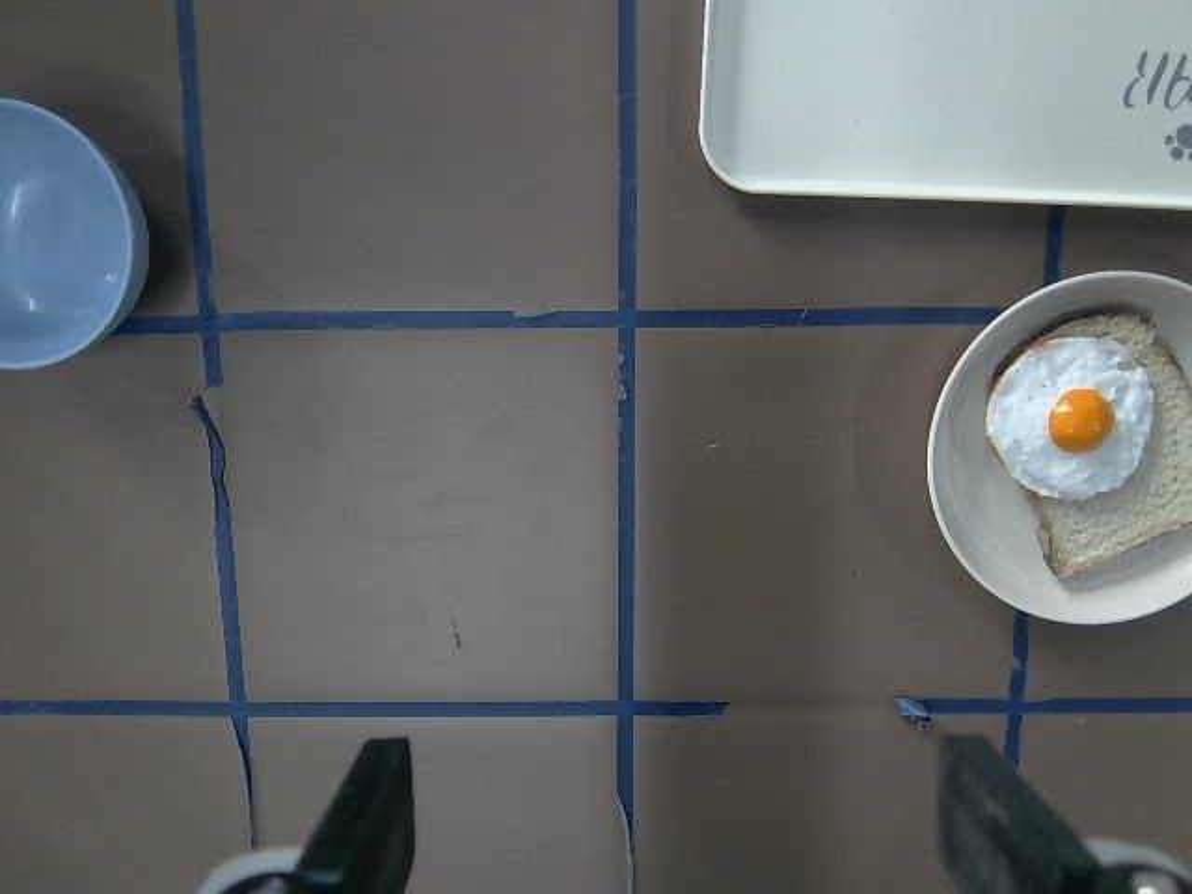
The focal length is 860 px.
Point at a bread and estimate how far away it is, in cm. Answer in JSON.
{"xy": [1083, 531], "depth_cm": 49.4}
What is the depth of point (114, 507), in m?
0.51
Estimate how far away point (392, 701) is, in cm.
53.2
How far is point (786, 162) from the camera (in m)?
0.48
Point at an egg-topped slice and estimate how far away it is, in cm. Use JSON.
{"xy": [1070, 414], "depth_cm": 46.8}
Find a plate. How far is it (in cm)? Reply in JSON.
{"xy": [982, 511], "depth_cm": 50.4}
